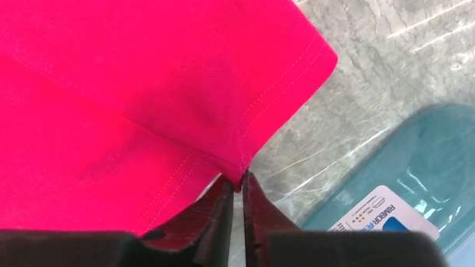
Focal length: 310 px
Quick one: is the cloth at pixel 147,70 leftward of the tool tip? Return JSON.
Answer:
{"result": true}
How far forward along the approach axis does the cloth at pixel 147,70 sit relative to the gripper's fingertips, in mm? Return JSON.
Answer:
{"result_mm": 16}
